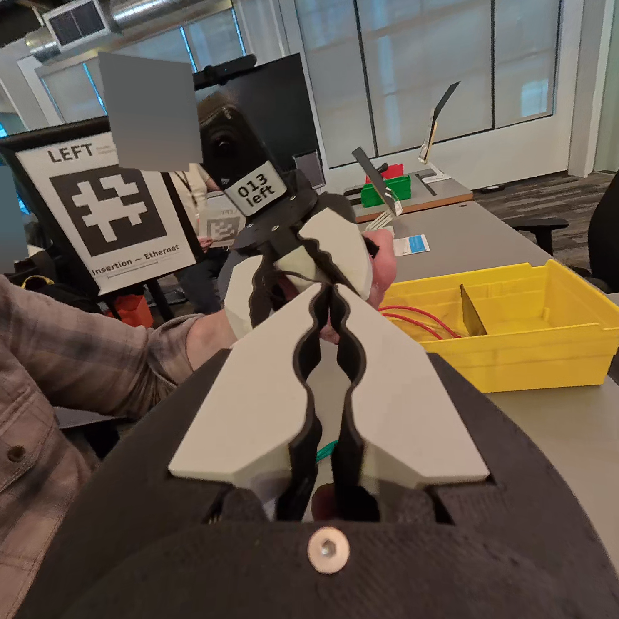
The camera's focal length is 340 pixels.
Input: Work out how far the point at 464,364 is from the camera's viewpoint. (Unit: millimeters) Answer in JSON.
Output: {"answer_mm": 425}
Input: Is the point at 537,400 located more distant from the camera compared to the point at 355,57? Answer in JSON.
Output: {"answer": false}
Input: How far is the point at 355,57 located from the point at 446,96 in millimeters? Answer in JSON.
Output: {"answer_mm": 3000}
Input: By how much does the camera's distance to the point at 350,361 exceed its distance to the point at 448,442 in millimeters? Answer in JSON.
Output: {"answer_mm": 33}
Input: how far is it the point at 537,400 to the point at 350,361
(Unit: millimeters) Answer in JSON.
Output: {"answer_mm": 435}
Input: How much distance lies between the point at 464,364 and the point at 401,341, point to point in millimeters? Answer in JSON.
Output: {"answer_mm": 377}
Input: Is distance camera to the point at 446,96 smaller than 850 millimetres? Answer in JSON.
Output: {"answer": false}
